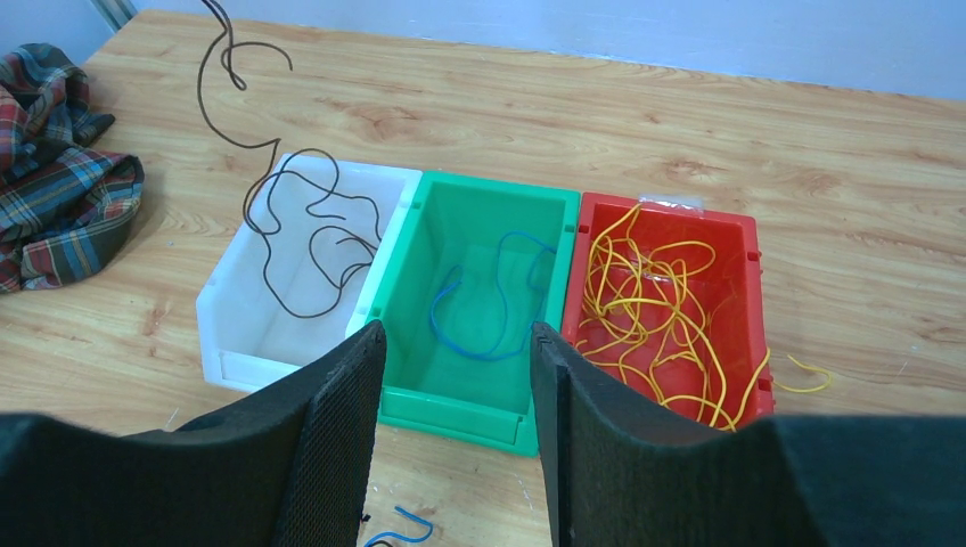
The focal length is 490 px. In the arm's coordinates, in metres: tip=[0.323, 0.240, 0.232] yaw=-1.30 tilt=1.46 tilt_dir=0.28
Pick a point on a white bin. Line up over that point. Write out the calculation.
White bin: at (260, 342)
Where the gripper would land: (492, 480)
Gap right in the image ≈ -0.186 m
Gap up in the image ≈ 0.104 m
Image right, in the arm's axes = (cos(yaw), sin(yaw)) = (cos(-1.30), sin(-1.30)) = (0.267, -0.964)
Image up, in the arm's axes = (-sin(yaw), cos(yaw)) = (0.964, 0.267)
Move = gap right · image right + gap up · image up = -0.186 · (0.267, -0.964) + 0.104 · (0.964, 0.267) = (0.051, 0.207) m
New position = tip + move = (0.323, 0.240) + (0.051, 0.207) = (0.374, 0.447) m
Length of the move = √(0.051² + 0.207²) = 0.213 m
Already lined up (within 0.02 m)? 0.213 ≥ 0.02, so no
